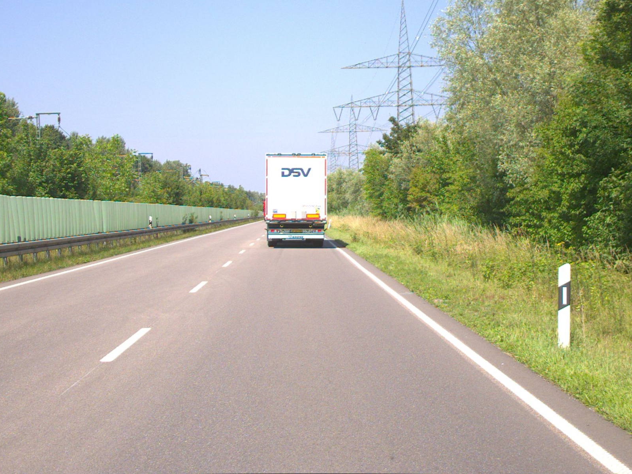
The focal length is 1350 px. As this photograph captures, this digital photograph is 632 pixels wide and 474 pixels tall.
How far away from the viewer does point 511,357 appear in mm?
14378

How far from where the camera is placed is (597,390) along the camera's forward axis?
36.5 feet

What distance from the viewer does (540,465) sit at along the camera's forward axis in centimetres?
839

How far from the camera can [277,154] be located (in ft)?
181

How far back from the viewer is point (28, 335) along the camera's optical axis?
54.7ft

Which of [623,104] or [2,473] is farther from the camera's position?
[623,104]

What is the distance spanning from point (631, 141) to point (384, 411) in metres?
22.2

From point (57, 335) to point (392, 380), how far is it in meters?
5.62

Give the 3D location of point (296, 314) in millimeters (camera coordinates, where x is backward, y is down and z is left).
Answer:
(-20038, 1133, 292)

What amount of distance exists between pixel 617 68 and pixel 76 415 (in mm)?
22341

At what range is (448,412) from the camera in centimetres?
1041

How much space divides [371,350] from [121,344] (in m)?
2.88

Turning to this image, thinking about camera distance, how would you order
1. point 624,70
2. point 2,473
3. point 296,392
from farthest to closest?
1. point 624,70
2. point 296,392
3. point 2,473

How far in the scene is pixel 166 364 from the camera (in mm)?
13623

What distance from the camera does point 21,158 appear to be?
4746cm

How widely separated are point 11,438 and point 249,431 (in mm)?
1659

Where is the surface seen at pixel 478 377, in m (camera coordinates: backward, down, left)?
(-12.71, 1.30, -1.52)

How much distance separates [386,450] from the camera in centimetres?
876

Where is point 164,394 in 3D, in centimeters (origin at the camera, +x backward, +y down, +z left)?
(-1132, 131, 127)

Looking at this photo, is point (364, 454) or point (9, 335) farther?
point (9, 335)

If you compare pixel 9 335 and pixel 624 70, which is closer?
pixel 9 335

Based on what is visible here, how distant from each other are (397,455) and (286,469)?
83 centimetres

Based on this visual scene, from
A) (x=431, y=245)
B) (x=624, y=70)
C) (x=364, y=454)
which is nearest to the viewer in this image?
(x=364, y=454)
